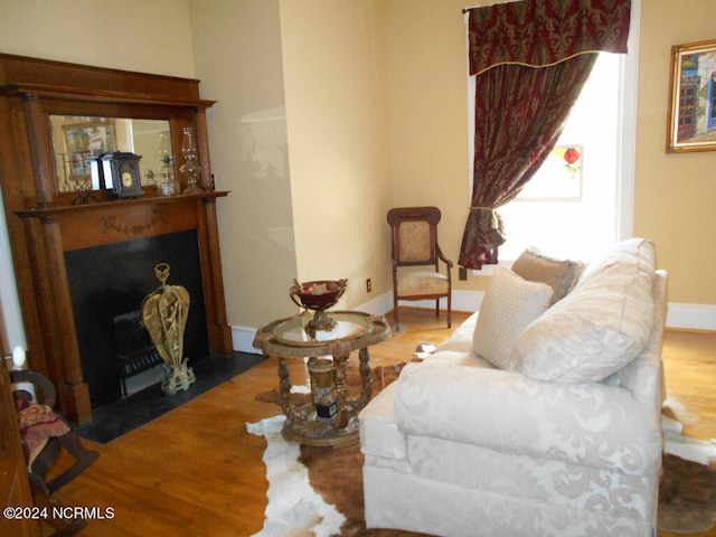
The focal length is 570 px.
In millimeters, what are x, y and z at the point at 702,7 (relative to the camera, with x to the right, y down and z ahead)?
(2455, -1865, 4035)

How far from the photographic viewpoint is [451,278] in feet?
17.1

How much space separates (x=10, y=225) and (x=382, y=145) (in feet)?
10.3

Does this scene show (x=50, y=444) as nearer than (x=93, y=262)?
Yes

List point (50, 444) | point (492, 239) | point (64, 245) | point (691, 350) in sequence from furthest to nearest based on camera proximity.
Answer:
point (492, 239), point (691, 350), point (64, 245), point (50, 444)

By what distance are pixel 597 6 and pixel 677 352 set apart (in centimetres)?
264

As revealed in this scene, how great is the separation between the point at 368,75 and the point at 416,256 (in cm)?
165

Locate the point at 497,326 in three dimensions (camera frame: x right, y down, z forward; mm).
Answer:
(616, 255, 2500)

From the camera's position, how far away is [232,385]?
12.6ft

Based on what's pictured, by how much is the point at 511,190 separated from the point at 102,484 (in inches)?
147

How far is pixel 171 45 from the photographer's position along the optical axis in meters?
4.09

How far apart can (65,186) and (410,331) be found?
2.83m

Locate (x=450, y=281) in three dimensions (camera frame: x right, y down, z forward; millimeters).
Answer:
(779, 109, 4770)

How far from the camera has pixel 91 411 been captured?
3453 mm

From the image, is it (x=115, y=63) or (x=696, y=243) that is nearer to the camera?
(x=115, y=63)

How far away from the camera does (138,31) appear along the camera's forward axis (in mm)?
3811

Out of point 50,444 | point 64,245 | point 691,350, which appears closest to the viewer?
point 50,444

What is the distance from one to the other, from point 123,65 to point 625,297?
335 cm

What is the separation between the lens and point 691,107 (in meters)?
4.15

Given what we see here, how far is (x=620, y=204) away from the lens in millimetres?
4496

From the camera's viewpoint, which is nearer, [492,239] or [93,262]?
[93,262]

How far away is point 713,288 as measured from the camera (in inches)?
171

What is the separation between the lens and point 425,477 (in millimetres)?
2037
